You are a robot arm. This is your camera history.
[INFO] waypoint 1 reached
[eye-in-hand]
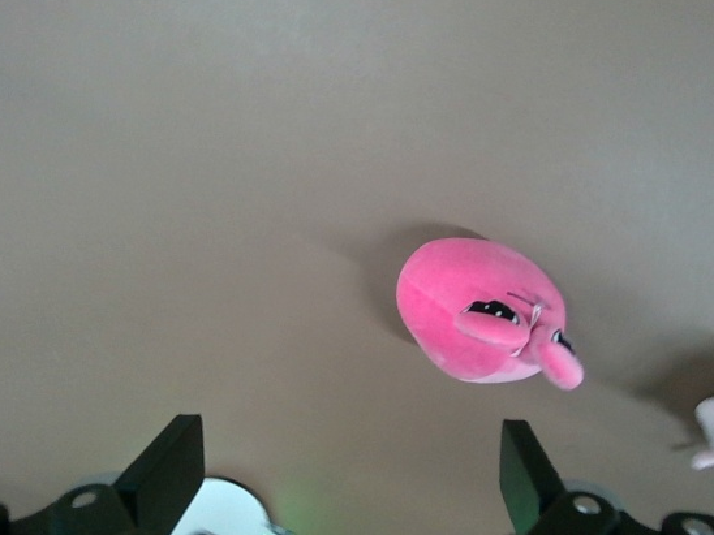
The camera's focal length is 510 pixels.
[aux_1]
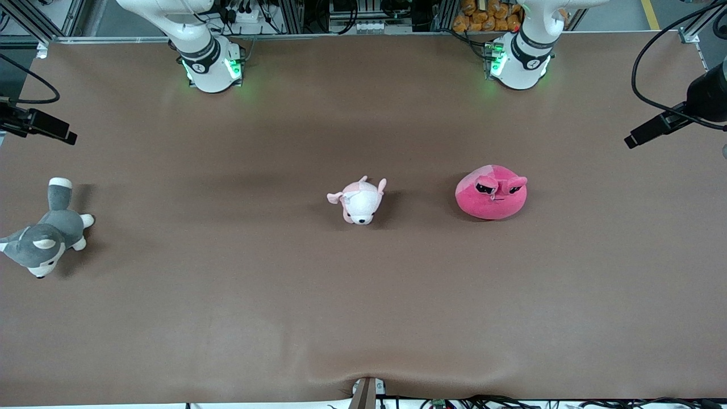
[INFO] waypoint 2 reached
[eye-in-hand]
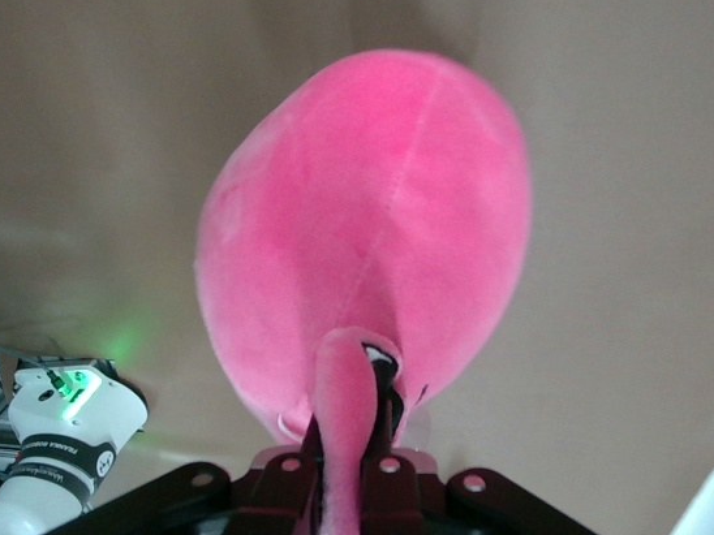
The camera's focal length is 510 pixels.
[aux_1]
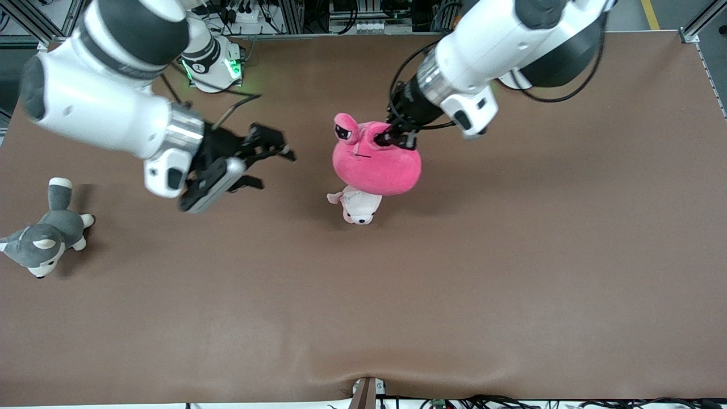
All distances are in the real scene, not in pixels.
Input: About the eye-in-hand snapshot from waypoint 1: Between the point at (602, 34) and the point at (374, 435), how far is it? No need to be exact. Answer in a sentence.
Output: The point at (374, 435) and the point at (602, 34) are 541 mm apart.
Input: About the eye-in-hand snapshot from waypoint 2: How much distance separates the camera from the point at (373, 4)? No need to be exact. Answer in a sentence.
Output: The depth of the point at (373, 4) is 445 mm.
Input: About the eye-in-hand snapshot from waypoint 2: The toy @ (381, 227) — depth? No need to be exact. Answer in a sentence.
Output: The toy @ (381, 227) has a depth from the camera of 188 mm.
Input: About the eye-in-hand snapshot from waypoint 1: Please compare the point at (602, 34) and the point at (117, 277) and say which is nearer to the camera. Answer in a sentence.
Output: Between the point at (117, 277) and the point at (602, 34), the nearer to the camera turns out to be the point at (602, 34).
